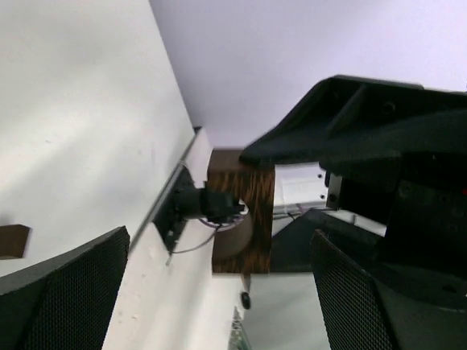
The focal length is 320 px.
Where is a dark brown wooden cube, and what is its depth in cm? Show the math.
Location: (10, 237)
Opposite edges: (5, 258), (13, 225)
Span in pixels = sqrt((13 - 5)^2 + (258 - 225)^2) = 34 px
Actual span ≈ 3.1 cm
Depth = focal length * actual span / span in pixels = 320 * 3.1 / 34 = 29.2 cm
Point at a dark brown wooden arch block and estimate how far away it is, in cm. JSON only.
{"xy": [241, 247], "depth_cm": 15.6}
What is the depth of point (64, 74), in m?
0.408
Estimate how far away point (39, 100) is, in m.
0.364
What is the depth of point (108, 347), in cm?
41.4
